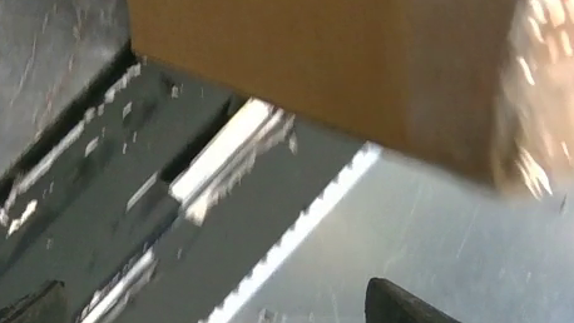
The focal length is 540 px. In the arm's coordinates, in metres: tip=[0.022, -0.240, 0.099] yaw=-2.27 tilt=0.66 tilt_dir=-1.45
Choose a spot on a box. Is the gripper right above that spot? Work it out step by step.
Box: pixel (516, 49)
Spot straight below the gripper: (111, 192)
Gap right in the picture ~ 0.010 m
Gap up in the picture ~ 0.070 m
Picture right, in the arm's axes = (cos(yaw), sin(yaw)) = (cos(-2.27), sin(-2.27)) = (-0.644, -0.765)
Picture up, in the arm's axes = (-sin(yaw), cos(yaw)) = (0.765, -0.644)
Move = gap right * picture right + gap up * picture up = 0.010 * (-0.644, -0.765) + 0.070 * (0.765, -0.644) = (0.047, -0.053) m
Target = tip + move = (0.022, -0.240) + (0.047, -0.053) = (0.069, -0.293) m
Distance to move = sqrt(0.047**2 + (-0.053)**2) = 0.071 m
Lined up (within 0.02 m)? 0.071 >= 0.02, so no
